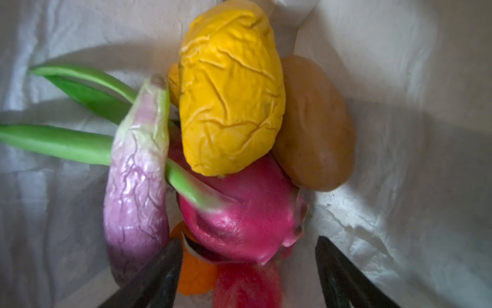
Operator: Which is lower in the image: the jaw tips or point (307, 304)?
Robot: point (307, 304)
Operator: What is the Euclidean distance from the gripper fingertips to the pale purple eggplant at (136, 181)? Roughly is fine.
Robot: 6 centimetres
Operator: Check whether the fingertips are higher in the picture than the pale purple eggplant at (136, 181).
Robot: no
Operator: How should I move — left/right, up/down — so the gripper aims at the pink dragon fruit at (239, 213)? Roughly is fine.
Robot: left: 0 centimetres, then up: 1 centimetre
